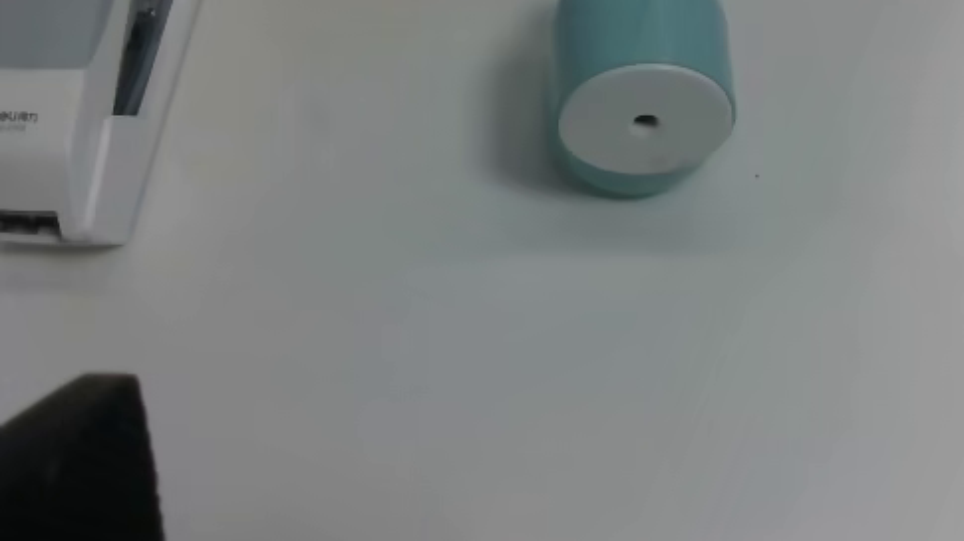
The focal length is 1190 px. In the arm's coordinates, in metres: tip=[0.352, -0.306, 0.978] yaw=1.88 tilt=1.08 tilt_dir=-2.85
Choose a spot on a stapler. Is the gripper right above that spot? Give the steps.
Stapler: at (78, 44)
Spot straight below the gripper: below the image
Gap right in the image ≈ -0.177 m
Gap up in the image ≈ 0.224 m
Image right, in the arm's axes = (cos(yaw), sin(yaw)) = (cos(1.88), sin(1.88)) = (-0.304, 0.953)
Image up, in the arm's axes = (-sin(yaw), cos(yaw)) = (-0.953, -0.304)
Move = gap right × image right + gap up × image up = -0.177 × (-0.304, 0.953) + 0.224 × (-0.953, -0.304) = (-0.160, -0.237) m
Target = tip + move = (0.352, -0.306) + (-0.160, -0.237) = (0.192, -0.543) m
Length of the move = √((-0.160)² + (-0.237)²) = 0.286 m
Lined up (within 0.02 m)? 0.286 ≥ 0.02, so no
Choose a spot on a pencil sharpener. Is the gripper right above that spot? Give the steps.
Pencil sharpener: at (641, 64)
Spot straight below the gripper: below the image
Gap right in the image ≈ 0.004 m
Gap up in the image ≈ 0.206 m
Image right, in the arm's axes = (cos(yaw), sin(yaw)) = (cos(1.88), sin(1.88)) = (-0.304, 0.953)
Image up, in the arm's axes = (-sin(yaw), cos(yaw)) = (-0.953, -0.304)
Move = gap right × image right + gap up × image up = 0.004 × (-0.304, 0.953) + 0.206 × (-0.953, -0.304) = (-0.198, -0.059) m
Target = tip + move = (0.352, -0.306) + (-0.198, -0.059) = (0.154, -0.365) m
Length of the move = √((-0.198)² + (-0.059)²) = 0.207 m
Lined up (within 0.02 m)? 0.207 ≥ 0.02, so no
